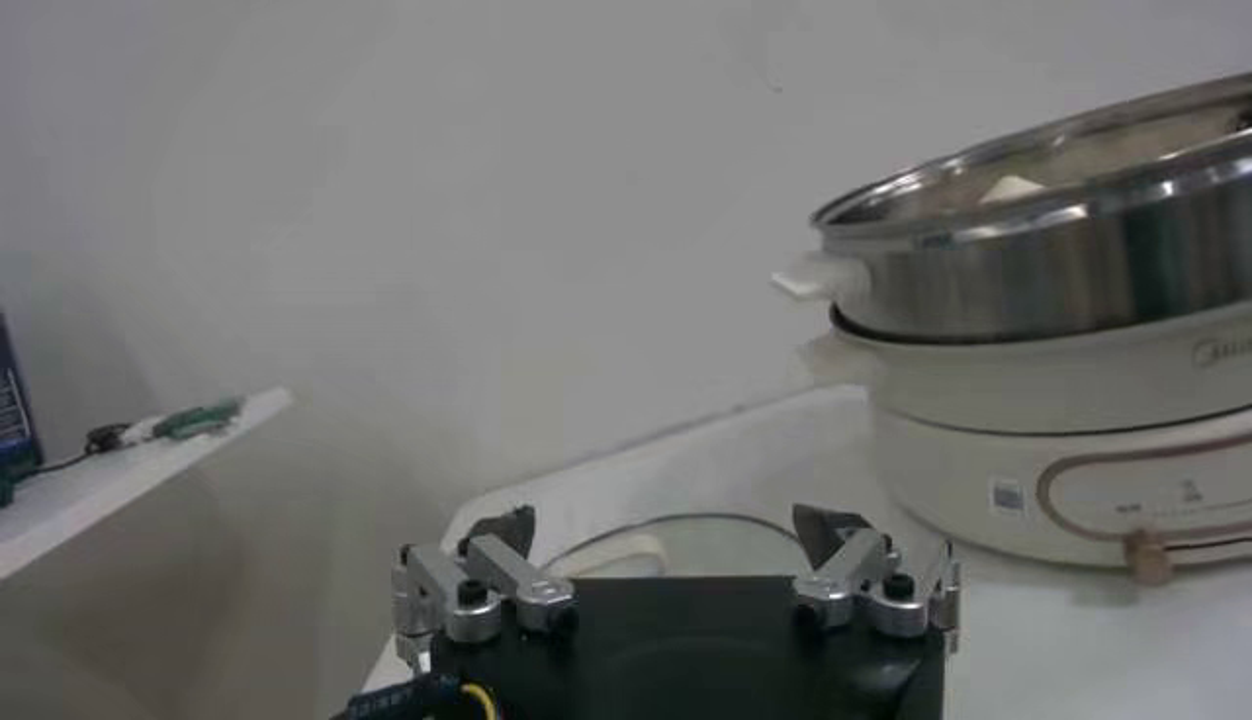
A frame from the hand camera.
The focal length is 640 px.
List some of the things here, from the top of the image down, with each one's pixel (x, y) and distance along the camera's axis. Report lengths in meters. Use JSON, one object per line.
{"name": "stainless steel steamer pot", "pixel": [1135, 212], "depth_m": 0.281}
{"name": "white electric cooker", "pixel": [1047, 329], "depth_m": 0.315}
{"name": "dark blue box", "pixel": [20, 450], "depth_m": 0.608}

